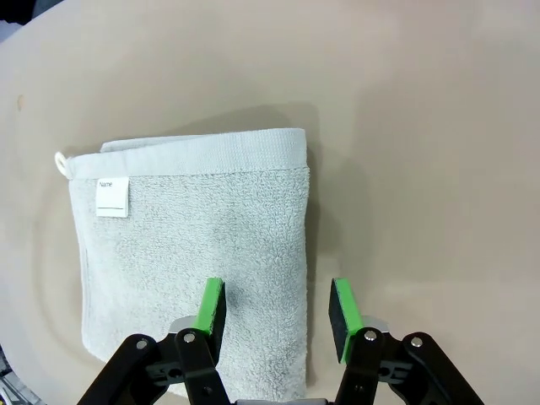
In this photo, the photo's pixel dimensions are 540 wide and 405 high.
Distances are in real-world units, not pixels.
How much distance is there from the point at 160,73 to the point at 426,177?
17.3cm

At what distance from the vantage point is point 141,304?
0.594 ft

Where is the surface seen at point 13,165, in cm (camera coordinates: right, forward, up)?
(-29.2, 25.6, 4.8)

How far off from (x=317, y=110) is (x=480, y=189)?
9.8cm

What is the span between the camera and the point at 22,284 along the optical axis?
0.29 metres

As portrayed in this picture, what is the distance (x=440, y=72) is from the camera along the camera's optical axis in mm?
132

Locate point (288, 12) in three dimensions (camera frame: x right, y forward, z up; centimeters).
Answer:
(1.0, 14.9, 11.2)

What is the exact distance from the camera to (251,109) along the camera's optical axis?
166 millimetres

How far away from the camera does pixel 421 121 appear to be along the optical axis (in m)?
0.14

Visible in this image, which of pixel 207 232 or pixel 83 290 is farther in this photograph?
pixel 83 290

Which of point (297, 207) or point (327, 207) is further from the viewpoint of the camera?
point (327, 207)

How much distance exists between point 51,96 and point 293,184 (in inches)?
9.64

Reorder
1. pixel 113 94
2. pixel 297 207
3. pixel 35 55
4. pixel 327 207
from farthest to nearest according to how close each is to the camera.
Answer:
pixel 35 55 → pixel 113 94 → pixel 327 207 → pixel 297 207

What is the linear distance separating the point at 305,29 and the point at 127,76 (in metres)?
0.13

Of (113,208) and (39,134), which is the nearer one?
(113,208)

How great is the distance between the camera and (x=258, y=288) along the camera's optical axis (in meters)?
0.15

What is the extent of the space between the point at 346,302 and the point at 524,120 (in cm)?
13.9

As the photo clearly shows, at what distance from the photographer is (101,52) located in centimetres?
19.2

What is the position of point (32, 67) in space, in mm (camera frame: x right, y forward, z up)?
(-248, 223, 146)

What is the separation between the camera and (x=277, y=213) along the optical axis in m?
0.14

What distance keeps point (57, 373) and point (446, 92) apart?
0.53 meters

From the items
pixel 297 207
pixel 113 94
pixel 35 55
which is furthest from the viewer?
pixel 35 55

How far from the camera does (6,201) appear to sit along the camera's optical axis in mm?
273
